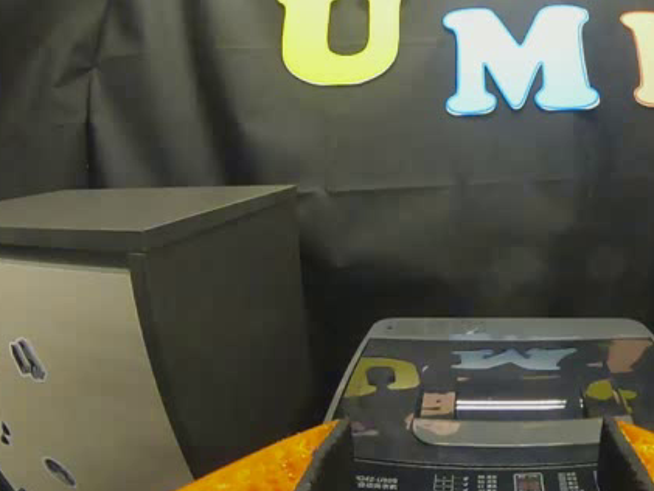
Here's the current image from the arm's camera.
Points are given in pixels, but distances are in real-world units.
The distance separating the spot at (364, 34) and the spot at (560, 355) is roughly 93.0 centimeters.
Depth comparison of the spot at (560, 355) and the spot at (249, 80): the farther is the spot at (249, 80).
Measured in 3D, the distance from the spot at (480, 118) to the spot at (249, 80) is 55.0 centimeters.
Looking through the camera, the spot at (348, 247) is about 112.6 centimeters away.
Between the spot at (149, 286) and the spot at (480, 118), the one that lies farther from the camera is the spot at (480, 118).
